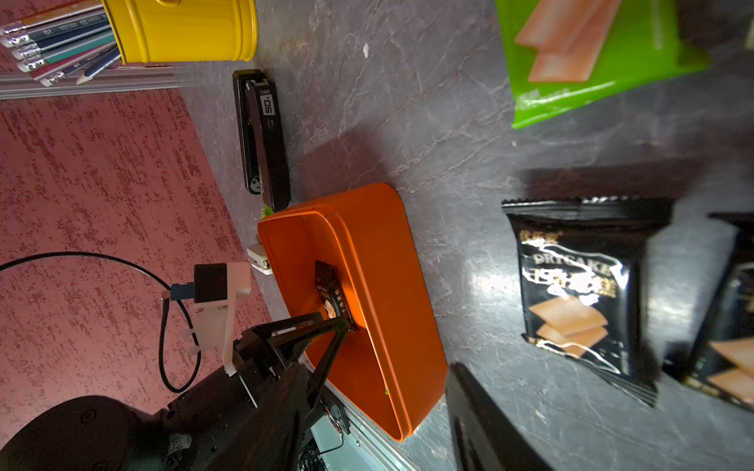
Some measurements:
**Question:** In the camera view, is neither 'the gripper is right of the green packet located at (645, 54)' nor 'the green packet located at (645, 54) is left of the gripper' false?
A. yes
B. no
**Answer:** B

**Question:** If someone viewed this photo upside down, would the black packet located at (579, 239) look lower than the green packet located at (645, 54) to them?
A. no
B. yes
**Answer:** A

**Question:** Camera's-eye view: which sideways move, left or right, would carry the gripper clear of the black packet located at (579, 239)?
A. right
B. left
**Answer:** B

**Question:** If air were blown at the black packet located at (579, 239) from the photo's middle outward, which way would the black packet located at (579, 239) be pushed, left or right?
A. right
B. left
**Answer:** A

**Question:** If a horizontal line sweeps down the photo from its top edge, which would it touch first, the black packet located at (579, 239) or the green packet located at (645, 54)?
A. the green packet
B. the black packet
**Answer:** A

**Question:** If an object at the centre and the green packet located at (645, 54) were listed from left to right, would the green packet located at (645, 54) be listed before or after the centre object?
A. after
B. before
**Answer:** A

